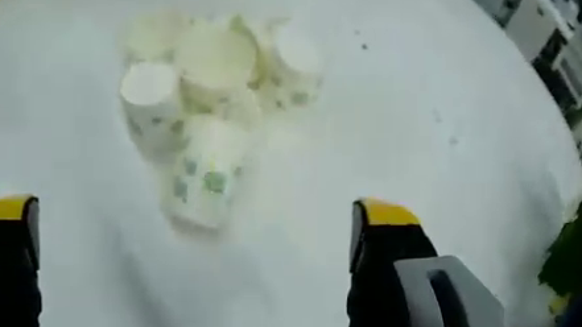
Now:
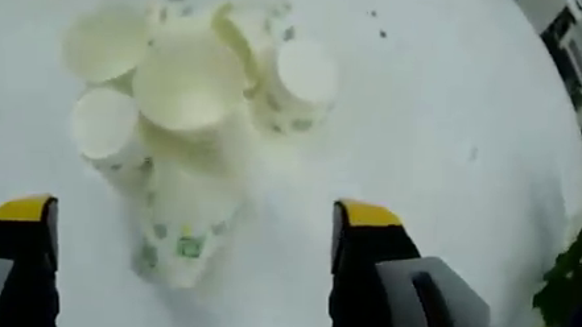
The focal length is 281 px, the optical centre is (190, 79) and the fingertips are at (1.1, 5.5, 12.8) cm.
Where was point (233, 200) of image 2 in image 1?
[246, 152]
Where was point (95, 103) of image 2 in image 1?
[142, 68]
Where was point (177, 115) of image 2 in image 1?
[207, 79]
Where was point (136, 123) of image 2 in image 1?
[176, 84]
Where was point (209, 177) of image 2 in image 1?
[230, 126]
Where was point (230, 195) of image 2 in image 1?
[246, 143]
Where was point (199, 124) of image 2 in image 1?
[224, 86]
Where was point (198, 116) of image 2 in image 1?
[223, 81]
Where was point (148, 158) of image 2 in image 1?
[179, 120]
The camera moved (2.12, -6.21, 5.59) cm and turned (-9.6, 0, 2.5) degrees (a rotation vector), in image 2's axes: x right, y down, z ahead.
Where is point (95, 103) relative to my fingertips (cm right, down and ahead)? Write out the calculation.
In image 1: (142, 68)
Lens distortion: small
Corrected for the turn = (142, 68) rotated by (9.6, 0, -2.5) degrees = (140, 22)
Disparity in y = 22 - 103 = -81 px
Pixels from centre = 22 - 79 = -57 px
Depth = (focal length * move down - pixels from centre * move ahead) / disparity = (281 * (-6.21) - (-57) * 5.59) / (-81) = (-1745.01 - (-318.63)) / (-81) = -1426.38 / (-81) = 17.6 cm
Right of the camera ≈ -6.3 cm
Down from the camera ≈ 1.6 cm
Offset = (right, down, depth) - fingertips = (-6.3, 1.6, 17.6) - (1.1, 5.5, 12.8) = (-7.4, -3.9, 4.8) cm
Between the fingers? no
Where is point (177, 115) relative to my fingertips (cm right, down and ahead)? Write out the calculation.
In image 1: (207, 79)
Lens distortion: small
Corrected for the turn = (207, 79) rotated by (9.6, 0, -2.5) degrees = (206, 31)
Disparity in y = 31 - 115 = -84 px
Pixels from centre = 31 - 79 = -48 px
Depth = (focal length * move down - pixels from centre * move ahead) / disparity = (281 * (-6.21) - (-48) * 5.59) / (-84) = (-1745.01 - (-268.32)) / (-84) = -1476.69 / (-84) = 17.6 cm
Right of the camera = (x - centre x) * depth / focal length = (177 - 190) * 17.6 / 281 = -0.8 cm
Down from the camera = (y - centre y) * depth / focal length = (115 - 79) * 17.6 / 281 = 2.3 cm
Offset = (right, down, depth) - fingertips = (-0.8, 2.3, 17.6) - (1.1, 5.5, 12.8) = (-1.9, -3.2, 4.8) cm
Between the fingers? no
